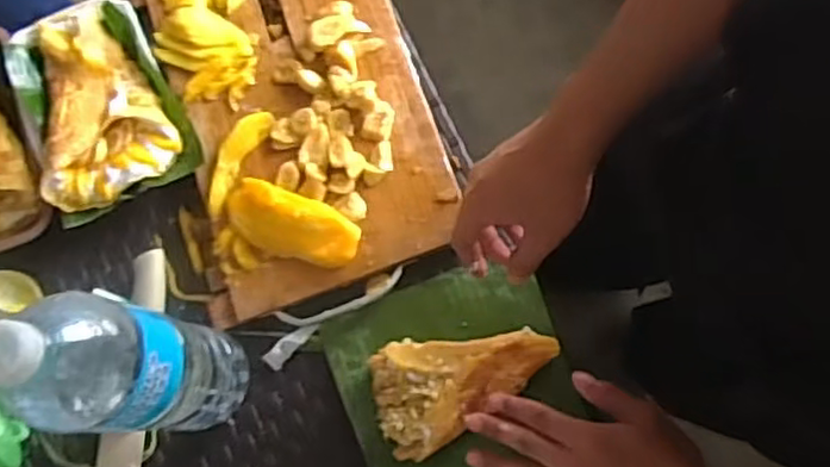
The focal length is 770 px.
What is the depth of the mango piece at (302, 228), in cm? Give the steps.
Endpoints: (226, 202), (357, 252)
Physical size ≈ 11.5 cm
Apparent size = √((357 − 226)² + (252 − 202)²) = 140 px
Distance = focal length × physical size / apparent size = 770 × 11.5 / 140 = 63.2 cm
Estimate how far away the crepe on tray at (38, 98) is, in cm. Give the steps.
Endpoints: (60, 10), (135, 195)
Physical size ≈ 17.3 cm
Apparent size = √((135 − 60)² + (195 − 10)²) = 200 px
Distance = focal length × physical size / apparent size = 770 × 17.3 / 200 = 66.6 cm
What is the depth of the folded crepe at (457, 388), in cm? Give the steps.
Endpoints: (393, 455), (556, 338)
Physical size ≈ 15.5 cm
Apparent size = √((556 − 393)² + (455 − 338)²) = 201 px
Distance = focal length × physical size / apparent size = 770 × 15.5 / 201 = 59.4 cm
